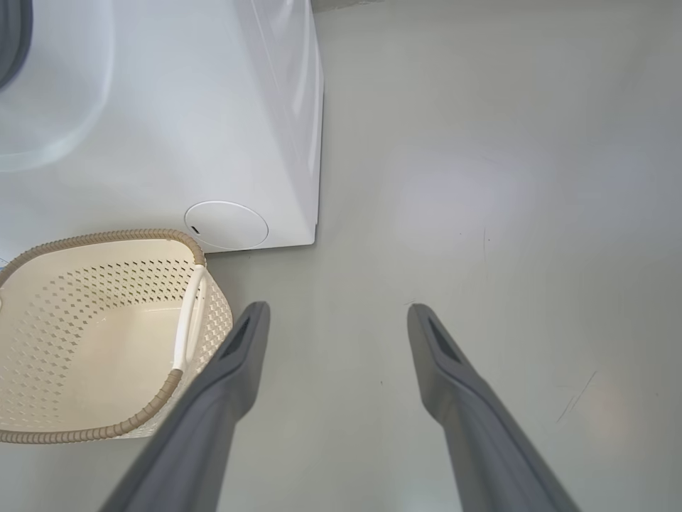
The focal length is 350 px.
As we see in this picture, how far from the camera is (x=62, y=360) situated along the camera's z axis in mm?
427

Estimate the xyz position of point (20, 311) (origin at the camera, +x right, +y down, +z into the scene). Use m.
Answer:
(-0.377, 0.065, 0.387)

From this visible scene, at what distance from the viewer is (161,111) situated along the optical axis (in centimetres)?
28.6

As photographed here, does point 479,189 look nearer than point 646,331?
No

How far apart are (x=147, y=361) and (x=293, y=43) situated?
0.420 m

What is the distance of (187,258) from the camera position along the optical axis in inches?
15.30

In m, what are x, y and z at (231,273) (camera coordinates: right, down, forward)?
(-0.152, 0.025, 0.481)

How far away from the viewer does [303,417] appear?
371mm

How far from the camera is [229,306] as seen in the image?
416mm

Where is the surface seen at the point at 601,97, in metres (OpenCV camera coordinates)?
(0.407, -0.248, 0.549)

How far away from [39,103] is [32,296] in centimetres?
23.6

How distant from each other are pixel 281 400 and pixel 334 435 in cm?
6.9

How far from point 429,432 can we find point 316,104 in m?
0.436

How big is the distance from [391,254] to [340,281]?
7.5cm

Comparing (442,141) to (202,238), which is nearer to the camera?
(202,238)

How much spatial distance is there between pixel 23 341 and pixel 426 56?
777 millimetres

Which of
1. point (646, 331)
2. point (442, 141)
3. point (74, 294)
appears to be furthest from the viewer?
point (442, 141)

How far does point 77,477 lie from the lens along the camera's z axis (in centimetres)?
37.4

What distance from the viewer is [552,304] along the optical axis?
0.394 m

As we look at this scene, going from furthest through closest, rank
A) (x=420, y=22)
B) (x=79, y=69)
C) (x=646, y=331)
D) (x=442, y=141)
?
(x=420, y=22), (x=442, y=141), (x=646, y=331), (x=79, y=69)

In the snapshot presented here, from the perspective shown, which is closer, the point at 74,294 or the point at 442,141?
the point at 74,294

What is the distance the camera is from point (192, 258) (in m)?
0.383

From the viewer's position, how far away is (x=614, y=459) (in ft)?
1.033
